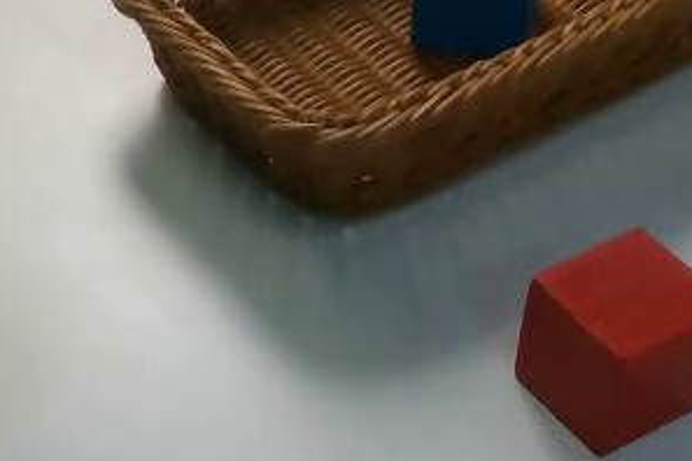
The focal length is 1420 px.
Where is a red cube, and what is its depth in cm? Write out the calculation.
Position in the image: (625, 331)
Edge pixels: (553, 409), (688, 267)
Size in the image = sqrt((688 - 553)^2 + (409 - 267)^2) = 196 px
True size: about 6.6 cm
Depth = focal length * true size / size in the image = 1420 * 6.6 / 196 = 47.8 cm
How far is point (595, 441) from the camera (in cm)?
49.6
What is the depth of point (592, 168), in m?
0.60
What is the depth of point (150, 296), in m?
0.56
